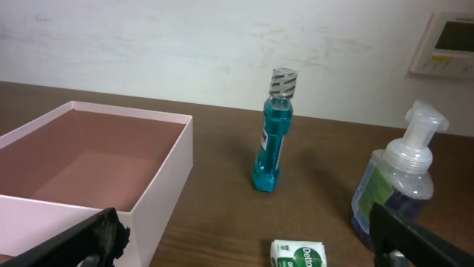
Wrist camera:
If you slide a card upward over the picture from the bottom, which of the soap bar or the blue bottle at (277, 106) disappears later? The blue bottle.
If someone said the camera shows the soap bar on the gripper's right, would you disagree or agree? Agree.
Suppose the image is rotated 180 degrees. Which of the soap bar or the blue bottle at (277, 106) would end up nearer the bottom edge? The blue bottle.
